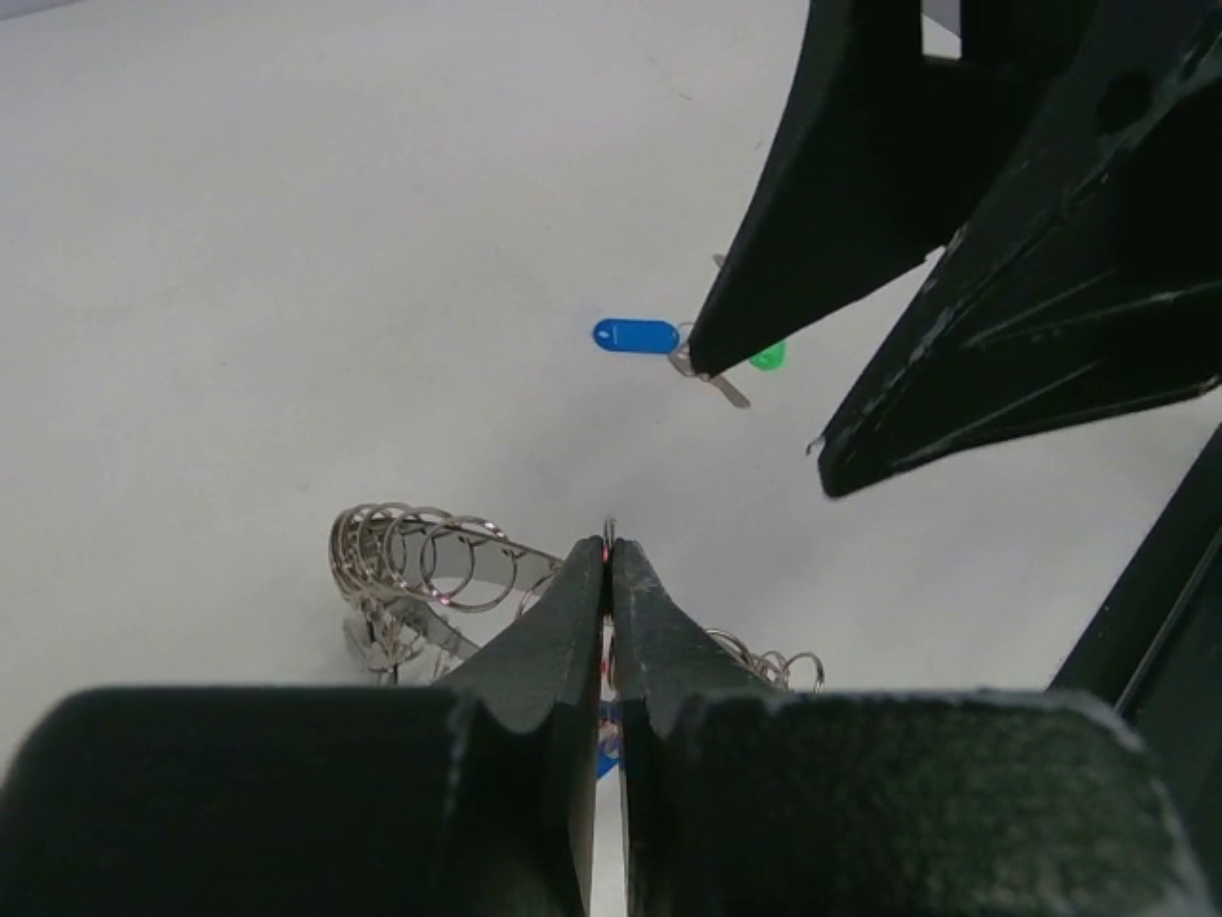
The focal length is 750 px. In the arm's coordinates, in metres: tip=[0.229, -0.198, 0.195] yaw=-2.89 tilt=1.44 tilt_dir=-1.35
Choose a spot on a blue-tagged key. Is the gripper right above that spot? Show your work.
Blue-tagged key: pixel (625, 335)
Spot straight below the gripper: (540, 747)
Error right in the picture ≈ 0.037 m
Error up in the picture ≈ 0.219 m
Picture right, in the arm's axes = (cos(yaw), sin(yaw)) = (cos(-2.89), sin(-2.89)) = (-0.969, -0.249)
Picture up, in the arm's axes = (-sin(yaw), cos(yaw)) = (0.249, -0.969)
Move = error right × picture right + error up × picture up = 0.037 × (-0.969, -0.249) + 0.219 × (0.249, -0.969) = (0.019, -0.221) m
New position = tip + move = (0.229, -0.198) + (0.019, -0.221) = (0.248, -0.419) m
Distance to move = √(0.019² + (-0.221)²) = 0.222 m
Lined up (within 0.02 m)? 0.222 ≥ 0.02, so no
